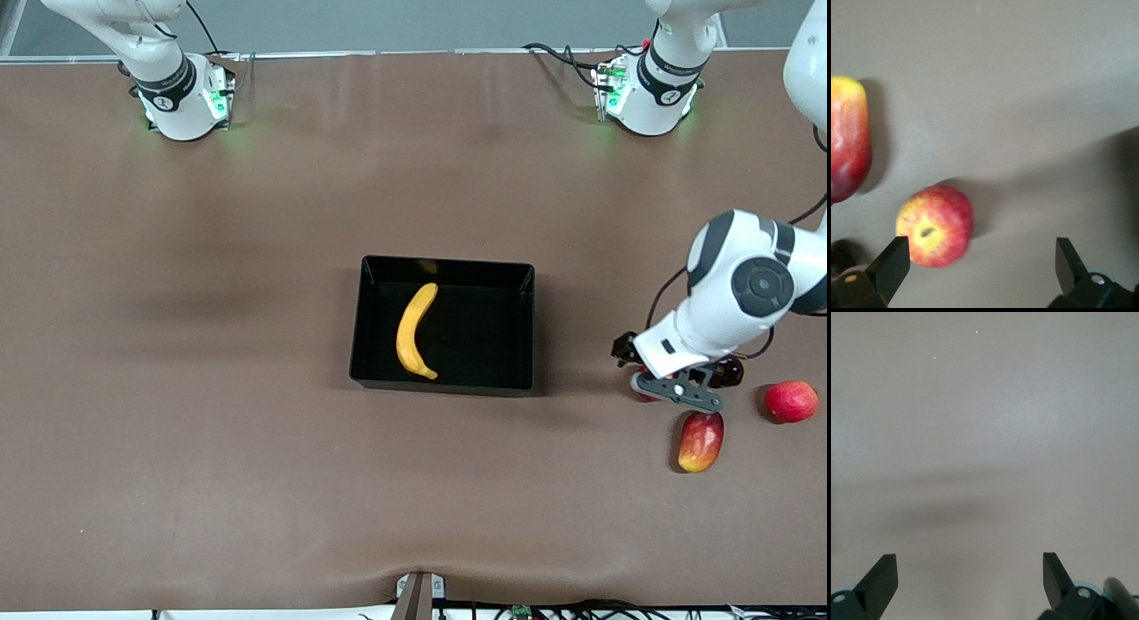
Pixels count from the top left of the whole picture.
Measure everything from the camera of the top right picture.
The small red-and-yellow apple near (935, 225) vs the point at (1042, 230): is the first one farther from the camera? No
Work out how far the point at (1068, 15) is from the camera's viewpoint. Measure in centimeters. Roughly 24.5cm
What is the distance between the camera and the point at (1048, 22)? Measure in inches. Roughly 9.7in
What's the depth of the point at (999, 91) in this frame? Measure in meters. Roughly 0.257m
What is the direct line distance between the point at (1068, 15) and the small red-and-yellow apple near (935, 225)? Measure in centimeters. Roughly 23.8cm
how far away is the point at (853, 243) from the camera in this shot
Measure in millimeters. Roughly 284mm
